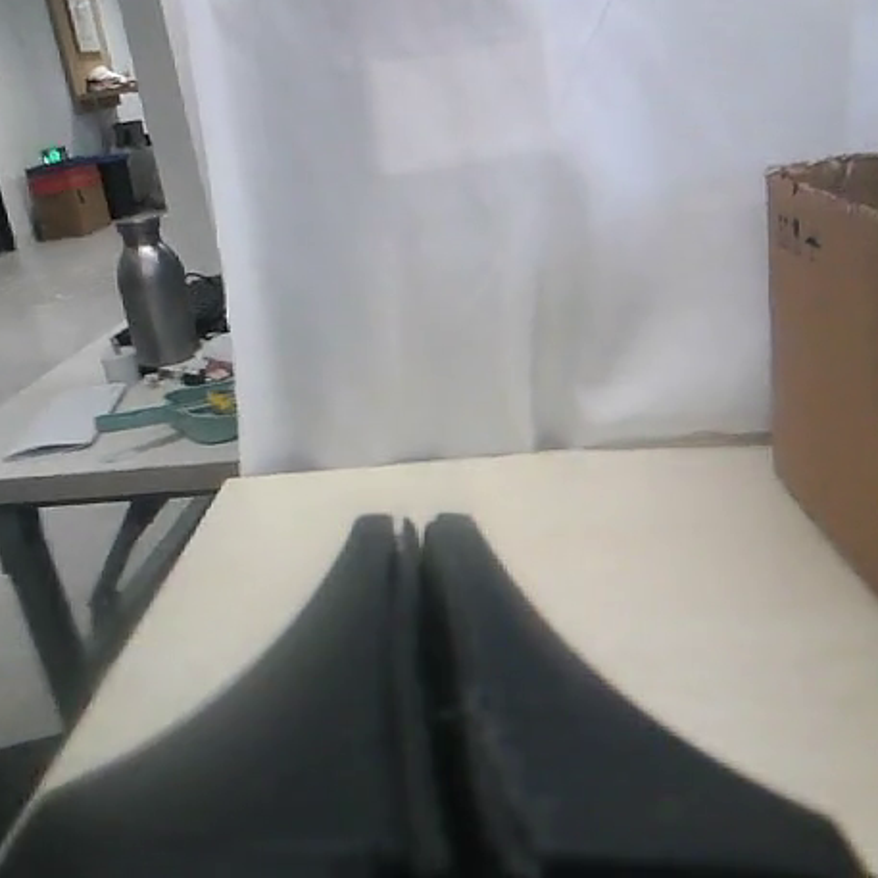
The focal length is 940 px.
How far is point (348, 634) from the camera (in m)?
0.085
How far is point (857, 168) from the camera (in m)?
0.548
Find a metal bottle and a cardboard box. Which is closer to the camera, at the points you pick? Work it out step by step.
Metal bottle: at (164, 339), depth ≈ 99.2 cm
Cardboard box: at (70, 196), depth ≈ 541.2 cm
Comparison: 99.2 < 541.2
Answer: metal bottle
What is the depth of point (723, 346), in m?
0.641
